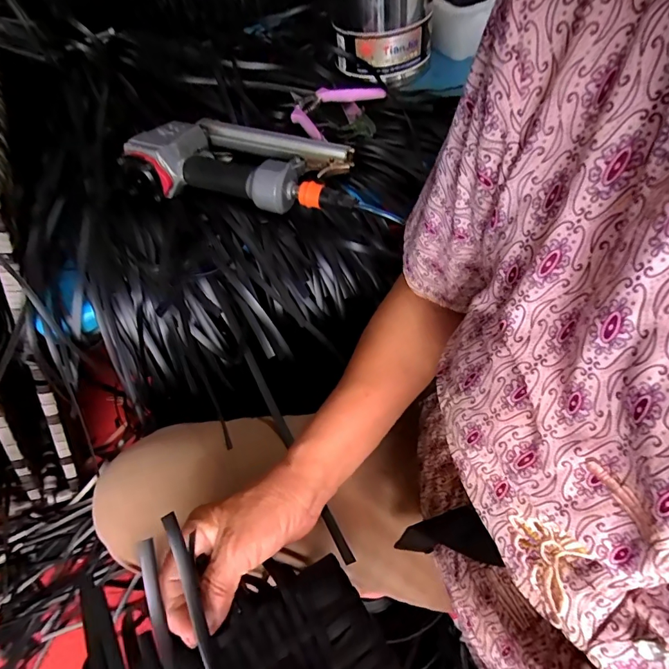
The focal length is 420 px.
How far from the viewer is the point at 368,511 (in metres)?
0.383

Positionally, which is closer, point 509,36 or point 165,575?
point 509,36

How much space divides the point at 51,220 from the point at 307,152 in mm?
313

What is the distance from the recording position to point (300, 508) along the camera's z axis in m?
0.304

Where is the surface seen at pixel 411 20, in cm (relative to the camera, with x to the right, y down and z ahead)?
(11.2, -45.7, 60.6)

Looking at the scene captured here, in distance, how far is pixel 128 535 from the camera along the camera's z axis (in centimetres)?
35.5

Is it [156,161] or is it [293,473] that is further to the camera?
[156,161]

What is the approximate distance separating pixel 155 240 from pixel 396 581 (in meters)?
0.424

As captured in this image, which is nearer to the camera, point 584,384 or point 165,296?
point 584,384

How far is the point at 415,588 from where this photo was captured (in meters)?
0.391

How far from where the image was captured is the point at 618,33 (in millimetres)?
154

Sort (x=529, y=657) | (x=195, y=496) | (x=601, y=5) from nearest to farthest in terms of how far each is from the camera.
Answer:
(x=601, y=5), (x=529, y=657), (x=195, y=496)

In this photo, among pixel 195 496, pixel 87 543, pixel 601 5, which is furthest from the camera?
pixel 87 543

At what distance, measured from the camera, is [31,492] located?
0.806 metres

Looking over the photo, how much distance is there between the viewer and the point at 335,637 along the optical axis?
0.299 meters

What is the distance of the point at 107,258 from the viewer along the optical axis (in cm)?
46.3

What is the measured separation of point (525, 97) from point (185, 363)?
1.335 ft

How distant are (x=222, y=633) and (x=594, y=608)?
22.8 cm

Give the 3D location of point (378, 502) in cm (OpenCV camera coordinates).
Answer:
(4.1, 15.5, 38.4)

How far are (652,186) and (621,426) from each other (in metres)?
0.093

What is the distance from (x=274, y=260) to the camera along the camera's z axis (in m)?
0.477

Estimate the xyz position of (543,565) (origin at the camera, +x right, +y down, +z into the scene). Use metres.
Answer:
(0.109, 0.121, 0.219)

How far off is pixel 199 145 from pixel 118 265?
0.187m
